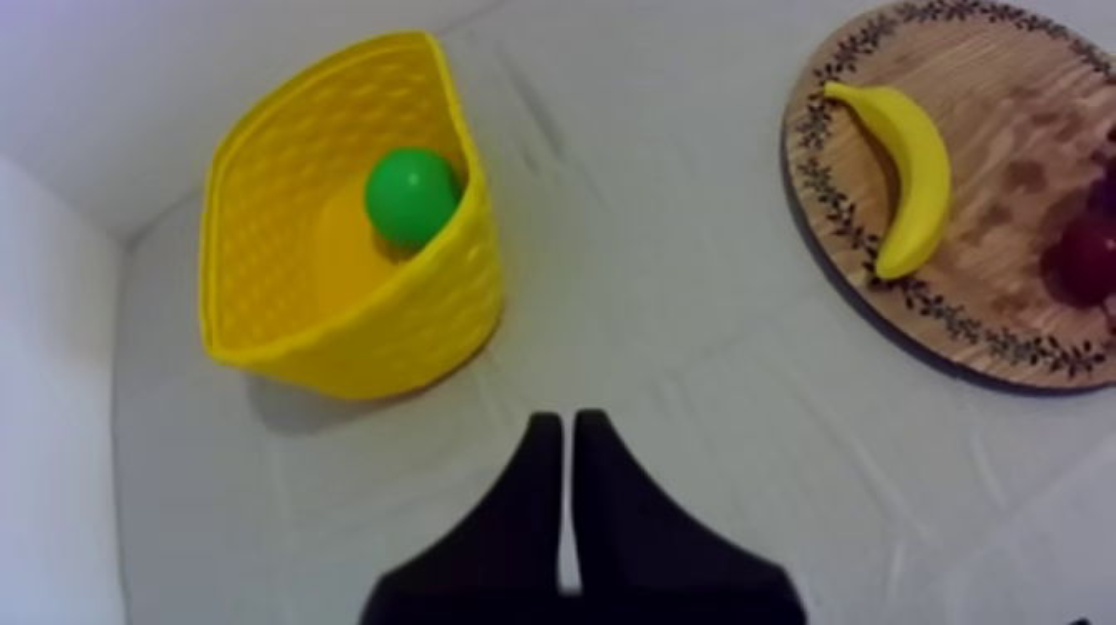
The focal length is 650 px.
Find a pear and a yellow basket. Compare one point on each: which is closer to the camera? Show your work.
Pear: at (411, 196), depth: about 40.4 cm
Yellow basket: at (357, 316), depth: about 31.3 cm
Compare the depths: 31.3 < 40.4
Closer: yellow basket
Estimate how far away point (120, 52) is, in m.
0.466
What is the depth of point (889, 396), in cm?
32.3
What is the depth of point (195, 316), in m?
0.536
